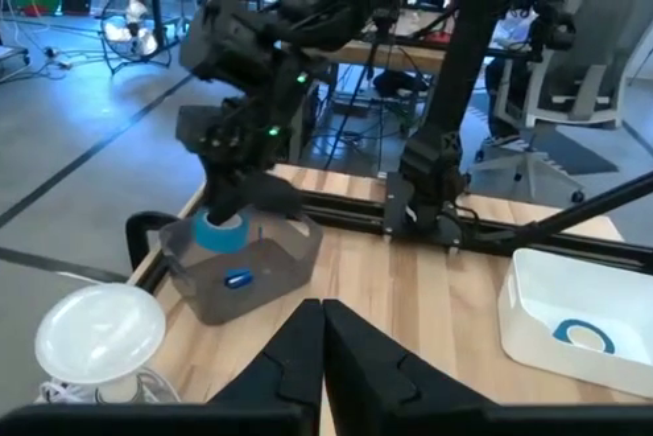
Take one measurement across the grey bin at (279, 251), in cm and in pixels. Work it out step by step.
True size ≈ 21.3 cm
Edges: (173, 282), (321, 229)
Size in the image = √((321 − 173)² + (282 − 229)²) = 157 px
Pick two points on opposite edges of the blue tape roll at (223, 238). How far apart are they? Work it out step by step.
True size ≈ 6.3 cm
Edges: (195, 230), (247, 234)
Size in the image = √((247 − 195)² + (234 − 230)²) = 52 px
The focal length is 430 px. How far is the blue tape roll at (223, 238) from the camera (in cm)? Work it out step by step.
Depth = focal length × true size / size in the image = 430 × 6.3 / 52 = 52.1 cm
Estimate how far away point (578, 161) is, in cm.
281.9
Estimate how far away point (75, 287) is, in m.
1.734
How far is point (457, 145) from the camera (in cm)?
61.2
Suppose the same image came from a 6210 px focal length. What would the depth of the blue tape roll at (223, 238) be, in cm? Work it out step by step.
Depth = focal length × true size / size in the image = 6210 × 6.3 / 52 = 752.4 cm
